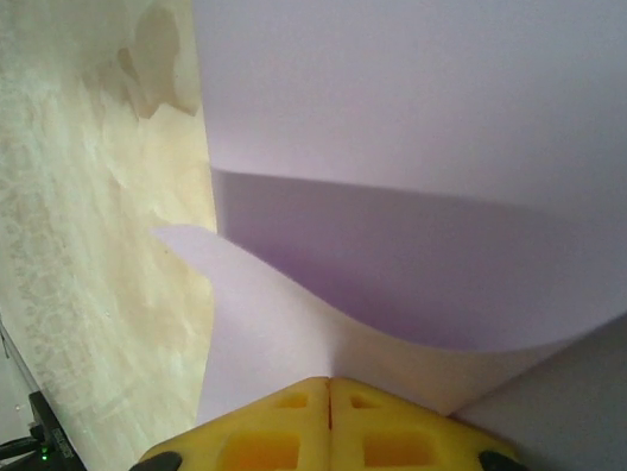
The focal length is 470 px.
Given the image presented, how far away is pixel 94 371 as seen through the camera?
0.854 ft

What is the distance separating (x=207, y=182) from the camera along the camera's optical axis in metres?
0.116

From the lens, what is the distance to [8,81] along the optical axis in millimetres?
256

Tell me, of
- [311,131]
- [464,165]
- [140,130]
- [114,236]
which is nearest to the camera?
[464,165]

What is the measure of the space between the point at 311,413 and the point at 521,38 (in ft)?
0.200

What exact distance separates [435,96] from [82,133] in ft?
0.524

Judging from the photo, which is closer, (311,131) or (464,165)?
(464,165)

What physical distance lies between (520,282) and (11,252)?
43.9cm

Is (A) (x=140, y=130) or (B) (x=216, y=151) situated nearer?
(B) (x=216, y=151)

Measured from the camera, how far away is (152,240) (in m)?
0.152

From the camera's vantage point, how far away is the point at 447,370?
7.3 centimetres

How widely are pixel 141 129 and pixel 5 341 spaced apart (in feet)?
2.016

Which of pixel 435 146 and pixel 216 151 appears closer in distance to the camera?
pixel 435 146

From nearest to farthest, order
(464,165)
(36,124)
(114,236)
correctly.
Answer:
1. (464,165)
2. (114,236)
3. (36,124)

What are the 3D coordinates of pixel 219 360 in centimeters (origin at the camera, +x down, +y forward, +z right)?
(3.6, 13.4, -2.7)

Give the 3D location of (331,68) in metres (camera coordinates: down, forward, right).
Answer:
(-0.027, 0.075, 0.003)

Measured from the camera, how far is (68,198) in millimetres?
217

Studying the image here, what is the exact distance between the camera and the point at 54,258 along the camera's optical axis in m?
0.272

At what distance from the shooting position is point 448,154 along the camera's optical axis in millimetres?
63

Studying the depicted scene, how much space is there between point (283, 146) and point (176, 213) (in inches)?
2.19

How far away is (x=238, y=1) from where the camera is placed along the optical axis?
9.0cm

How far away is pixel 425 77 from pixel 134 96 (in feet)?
0.333

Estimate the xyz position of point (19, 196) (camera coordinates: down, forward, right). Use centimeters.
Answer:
(-2.6, 31.0, -19.4)
